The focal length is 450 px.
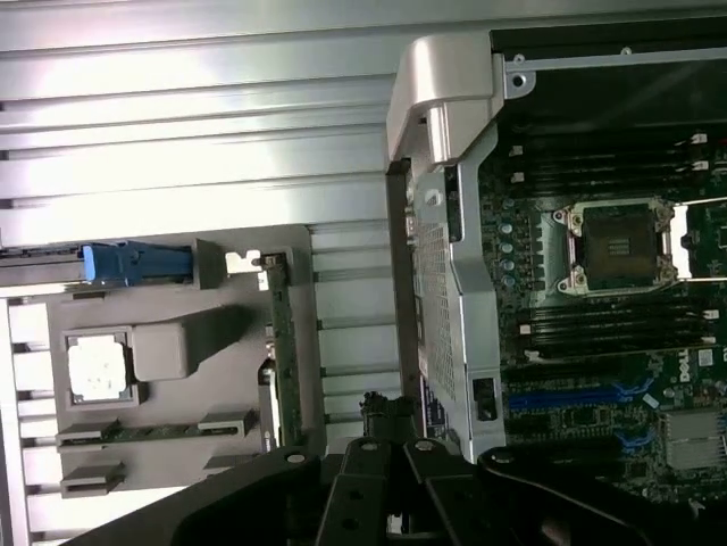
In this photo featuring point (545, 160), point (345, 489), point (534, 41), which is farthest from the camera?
point (545, 160)

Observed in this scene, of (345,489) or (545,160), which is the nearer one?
(345,489)

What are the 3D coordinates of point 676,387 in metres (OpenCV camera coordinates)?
(0.256, 0.089, 0.361)

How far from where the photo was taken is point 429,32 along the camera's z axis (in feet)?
1.20

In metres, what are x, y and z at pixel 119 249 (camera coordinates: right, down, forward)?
(-0.122, -0.015, 0.224)

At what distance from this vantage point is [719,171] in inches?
14.07

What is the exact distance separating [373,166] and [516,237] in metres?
0.13

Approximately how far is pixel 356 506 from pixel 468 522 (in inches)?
0.78

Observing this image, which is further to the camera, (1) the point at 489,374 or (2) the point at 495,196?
(2) the point at 495,196

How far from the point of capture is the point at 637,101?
29.2 cm

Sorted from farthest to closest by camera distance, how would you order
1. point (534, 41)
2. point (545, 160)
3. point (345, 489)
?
point (545, 160) → point (534, 41) → point (345, 489)

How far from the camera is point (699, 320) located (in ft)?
1.16

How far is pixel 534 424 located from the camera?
35.9 cm

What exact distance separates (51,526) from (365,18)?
0.50 metres

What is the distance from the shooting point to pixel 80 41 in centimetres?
36.7

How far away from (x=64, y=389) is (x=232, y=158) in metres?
0.23

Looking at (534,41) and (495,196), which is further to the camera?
(495,196)

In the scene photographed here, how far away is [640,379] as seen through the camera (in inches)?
14.15

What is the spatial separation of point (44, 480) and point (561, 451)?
0.43m

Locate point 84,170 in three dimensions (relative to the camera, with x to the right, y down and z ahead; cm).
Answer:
(-23.2, -9.1, 37.0)

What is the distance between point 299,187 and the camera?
37.0 cm

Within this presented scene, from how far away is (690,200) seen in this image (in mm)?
357

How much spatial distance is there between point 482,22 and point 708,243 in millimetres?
258
